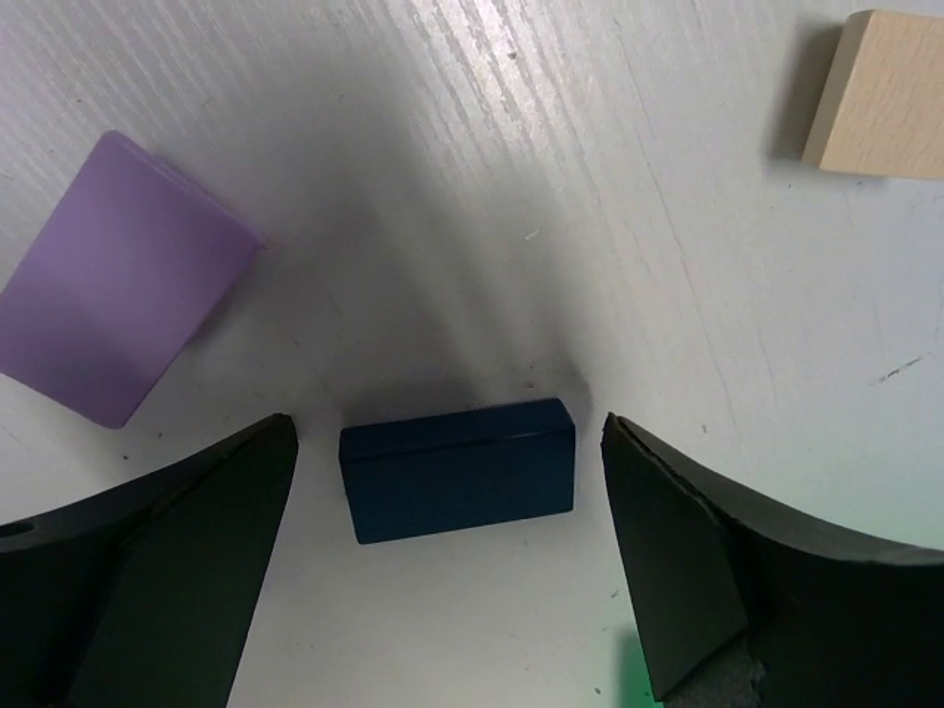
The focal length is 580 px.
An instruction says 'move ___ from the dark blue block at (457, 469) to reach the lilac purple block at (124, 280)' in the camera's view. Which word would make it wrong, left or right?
Right.
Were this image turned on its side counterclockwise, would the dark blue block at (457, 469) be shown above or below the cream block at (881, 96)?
Below.
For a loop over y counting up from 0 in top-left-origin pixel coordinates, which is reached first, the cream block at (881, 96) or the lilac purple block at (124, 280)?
The cream block.
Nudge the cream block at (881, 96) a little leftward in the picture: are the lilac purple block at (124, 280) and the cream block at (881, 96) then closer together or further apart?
Closer together.
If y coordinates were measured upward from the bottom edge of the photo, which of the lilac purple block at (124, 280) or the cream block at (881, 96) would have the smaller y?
The lilac purple block.
